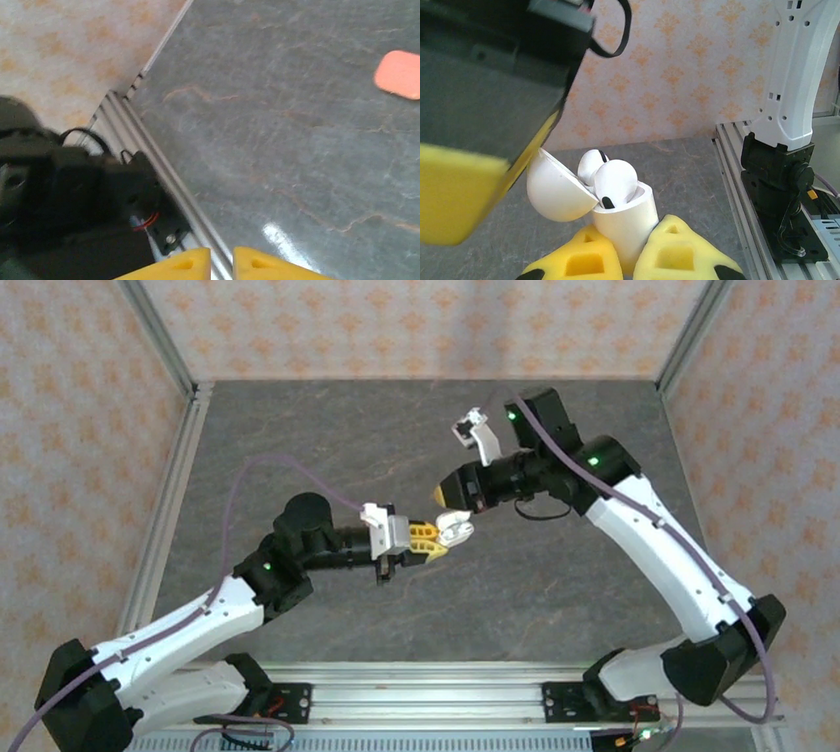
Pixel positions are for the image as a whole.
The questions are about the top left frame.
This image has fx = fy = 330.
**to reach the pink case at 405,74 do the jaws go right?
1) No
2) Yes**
2)

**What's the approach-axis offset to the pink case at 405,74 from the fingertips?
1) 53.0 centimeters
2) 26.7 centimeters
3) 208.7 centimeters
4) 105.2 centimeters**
2)

